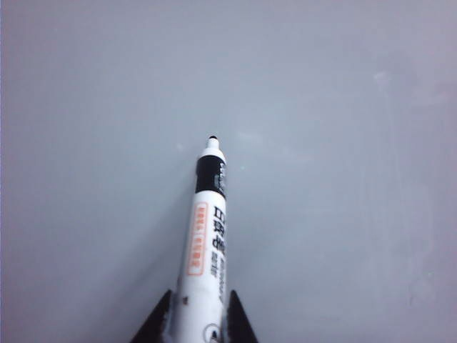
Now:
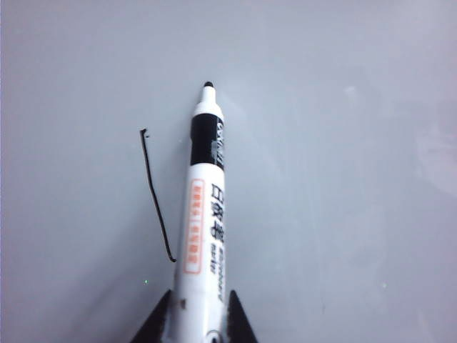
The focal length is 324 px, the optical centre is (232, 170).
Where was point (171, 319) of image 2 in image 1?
on the gripper
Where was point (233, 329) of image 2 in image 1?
on the gripper
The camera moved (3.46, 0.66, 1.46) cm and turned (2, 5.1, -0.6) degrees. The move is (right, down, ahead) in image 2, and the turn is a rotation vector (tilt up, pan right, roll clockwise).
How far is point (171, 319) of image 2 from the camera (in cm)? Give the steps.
Same point in image 1: it moves with the camera, so can't triangulate
Depth ≈ 8.4 cm
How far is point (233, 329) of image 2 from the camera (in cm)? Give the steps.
Same point in image 1: it moves with the camera, so can't triangulate
Depth ≈ 8.0 cm
